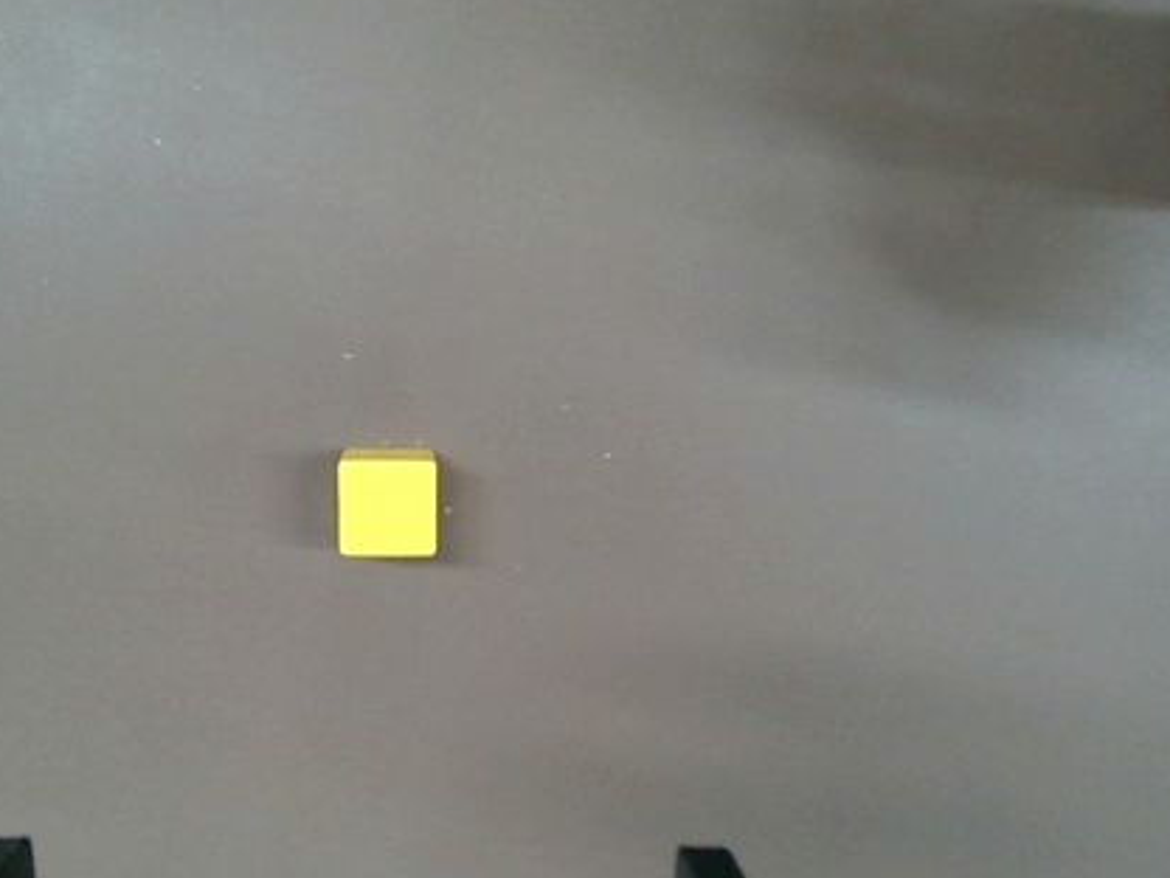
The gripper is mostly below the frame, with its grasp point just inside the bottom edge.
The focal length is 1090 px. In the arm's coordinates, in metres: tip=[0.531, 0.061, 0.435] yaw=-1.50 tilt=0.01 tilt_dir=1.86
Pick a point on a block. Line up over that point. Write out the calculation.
Block: pixel (389, 505)
Going straight down, the gripper lands at: (418, 503)
Gap right in the image ≈ -0.014 m
Gap up in the image ≈ -0.001 m
Image right, in the arm's axes = (cos(yaw), sin(yaw)) = (cos(-1.50), sin(-1.50)) = (0.071, -0.997)
Image up, in the arm's axes = (-sin(yaw), cos(yaw)) = (0.997, 0.071)
Move = gap right × image right + gap up × image up = -0.014 × (0.071, -0.997) + (-0.001) × (0.997, 0.071) = (-0.002, 0.014) m
New position = tip + move = (0.531, 0.061) + (-0.002, 0.014) = (0.529, 0.075) m
Length of the move = √((-0.002)² + 0.014²) = 0.014 m
Lined up already (within 0.02 m)? 0.014 < 0.02, so yes
